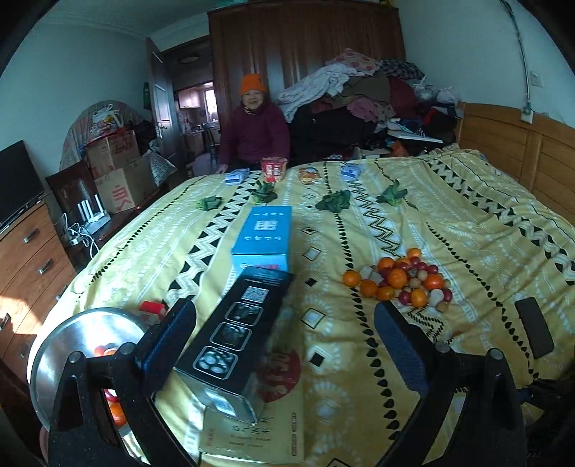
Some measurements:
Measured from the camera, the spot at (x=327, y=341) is 32.0 cm away.
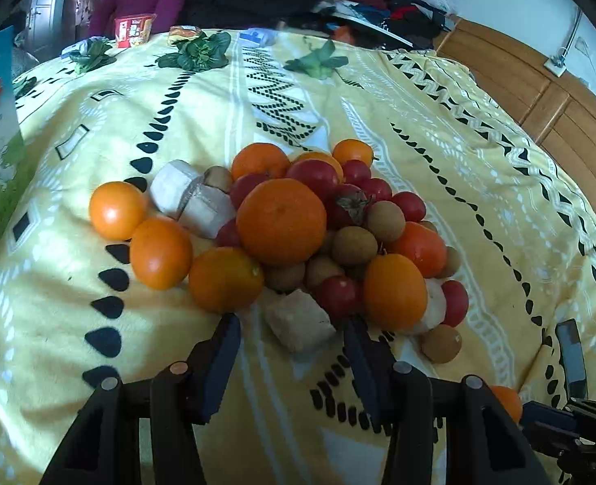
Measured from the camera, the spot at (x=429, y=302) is 13.3 cm away.
